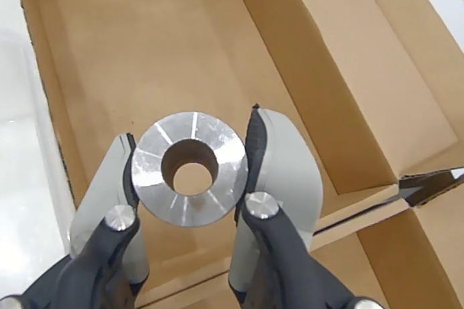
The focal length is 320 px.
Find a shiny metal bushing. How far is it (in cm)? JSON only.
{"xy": [179, 140], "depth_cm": 10.8}
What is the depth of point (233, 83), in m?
0.299
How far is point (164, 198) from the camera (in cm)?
10.3
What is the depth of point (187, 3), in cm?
32.0
